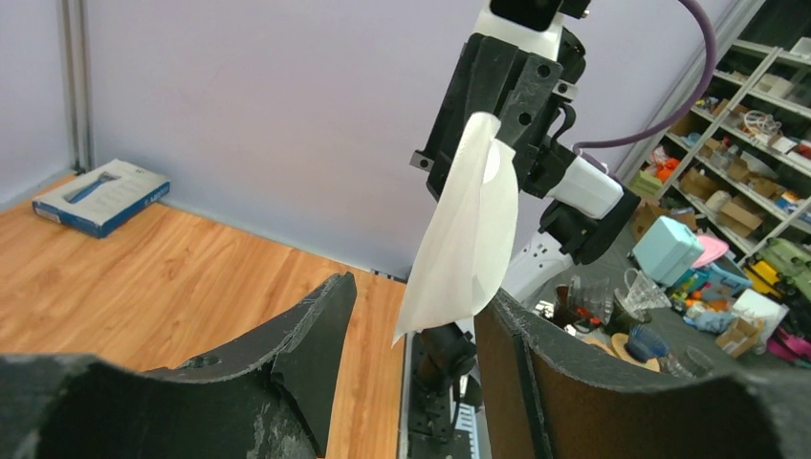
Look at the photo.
- left or right of the gripper, the paper located at (466,248)?
- right
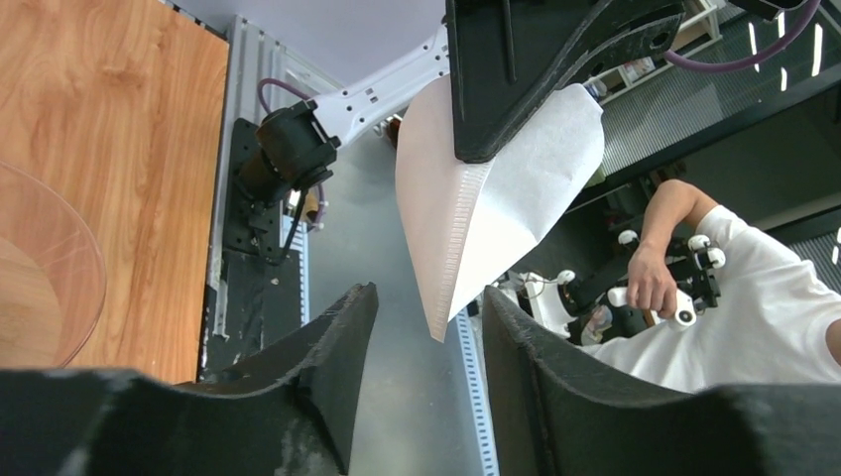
- left or right of the gripper, the paper located at (480,208)?
- right
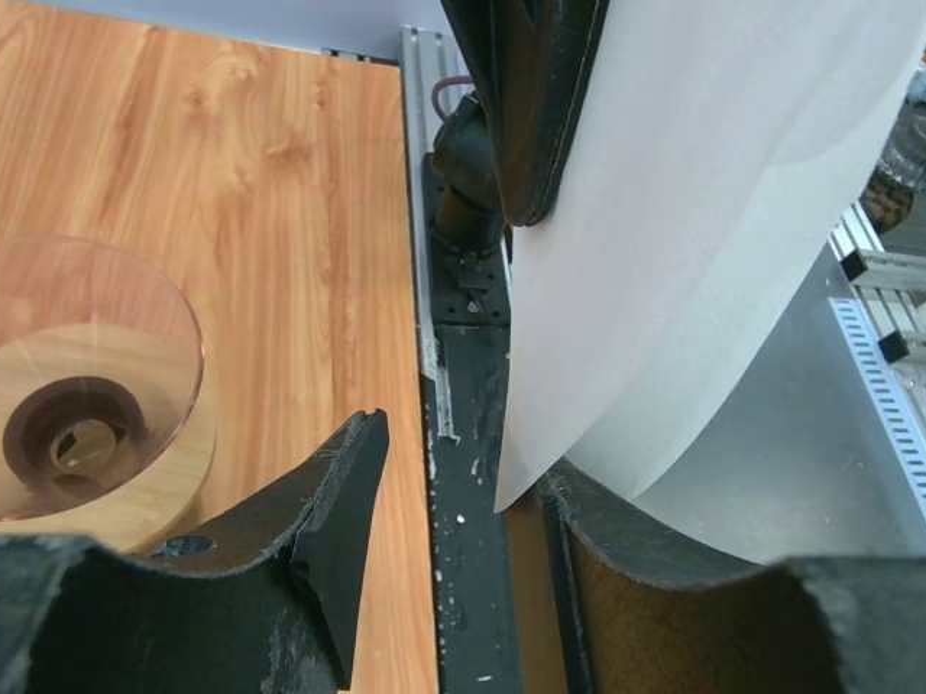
- left or right of the gripper, the paper located at (741,107)?
- right
